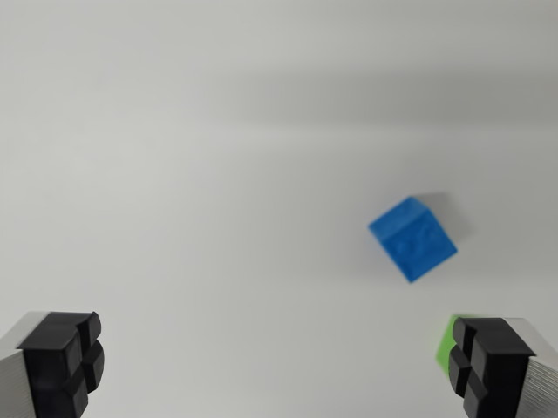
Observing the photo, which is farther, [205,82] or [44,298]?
[44,298]

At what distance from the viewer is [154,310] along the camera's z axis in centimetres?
47.5

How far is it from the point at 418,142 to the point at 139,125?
0.275m

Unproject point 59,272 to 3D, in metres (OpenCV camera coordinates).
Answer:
(-0.235, 0.064, 0.463)

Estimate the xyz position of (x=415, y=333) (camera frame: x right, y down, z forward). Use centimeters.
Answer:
(14.3, 13.5, 48.8)

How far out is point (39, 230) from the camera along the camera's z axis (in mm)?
453

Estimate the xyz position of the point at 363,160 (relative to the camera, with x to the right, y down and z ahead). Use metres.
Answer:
(0.078, -0.051, 0.444)

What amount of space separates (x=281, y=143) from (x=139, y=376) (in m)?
0.301

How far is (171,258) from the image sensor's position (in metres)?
0.463

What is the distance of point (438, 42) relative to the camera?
421 mm

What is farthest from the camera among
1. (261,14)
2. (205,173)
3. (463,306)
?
(463,306)

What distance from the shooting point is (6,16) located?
1.335 feet

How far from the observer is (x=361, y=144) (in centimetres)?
44.0

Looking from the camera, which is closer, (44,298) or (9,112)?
(9,112)

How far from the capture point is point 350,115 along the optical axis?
0.434m

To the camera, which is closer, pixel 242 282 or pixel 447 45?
pixel 447 45

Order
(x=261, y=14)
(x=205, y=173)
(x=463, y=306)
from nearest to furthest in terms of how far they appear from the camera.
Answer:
(x=261, y=14) → (x=205, y=173) → (x=463, y=306)

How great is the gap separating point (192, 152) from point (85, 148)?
103mm

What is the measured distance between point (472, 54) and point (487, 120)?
6.6cm

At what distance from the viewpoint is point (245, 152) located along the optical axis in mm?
440

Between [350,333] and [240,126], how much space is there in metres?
0.253

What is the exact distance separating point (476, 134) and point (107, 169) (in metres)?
0.368

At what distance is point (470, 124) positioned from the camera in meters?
0.439
